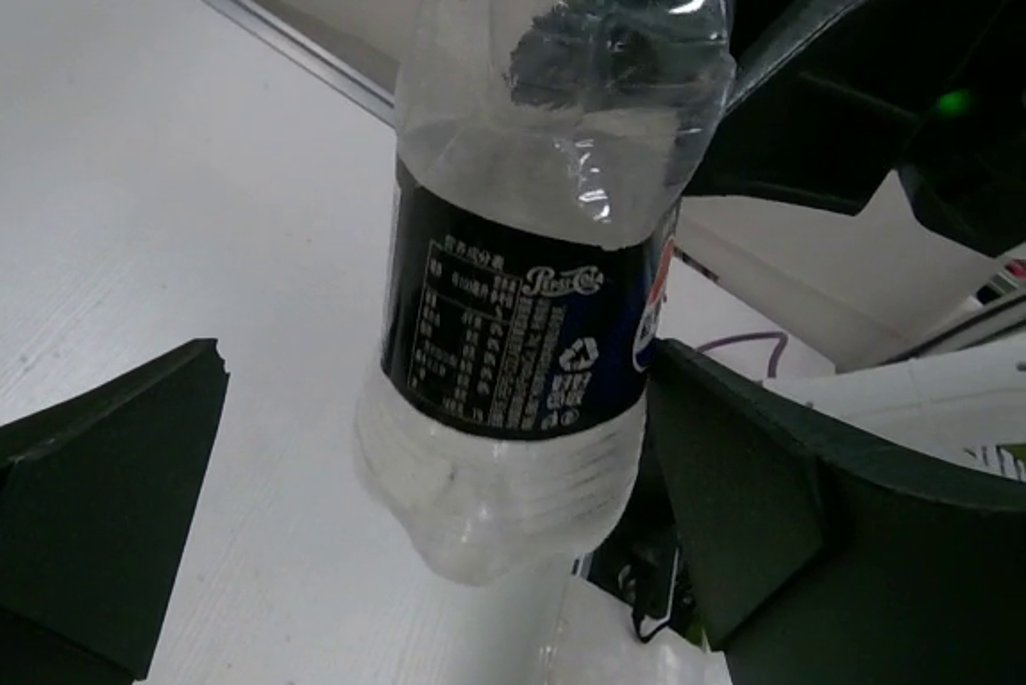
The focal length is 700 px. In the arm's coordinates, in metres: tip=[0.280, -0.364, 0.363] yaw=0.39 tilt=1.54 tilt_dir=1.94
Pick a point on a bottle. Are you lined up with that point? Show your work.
Bottle: at (567, 74)
Spot straight below the gripper: (431, 352)
Offset right in the picture ≈ -0.011 m (as if seen from straight overhead; perspective puts the point's pixel right of the landing spot)
Offset up in the picture ≈ 0.003 m
Picture right, in the arm's axes = (cos(yaw), sin(yaw)) = (cos(0.39), sin(0.39)) = (0.925, 0.380)
Picture up, in the arm's axes = (-sin(yaw), cos(yaw)) = (-0.380, 0.925)
Move = offset right · picture right + offset up · picture up = -0.011 · (0.925, 0.380) + 0.003 · (-0.380, 0.925) = (-0.011, -0.001) m
New position = tip + move = (0.280, -0.364) + (-0.011, -0.001) = (0.269, -0.365) m
Length of the move = √((-0.011)² + (-0.001)²) = 0.011 m
Lined up (within 0.02 m)? 0.011 < 0.02, so yes
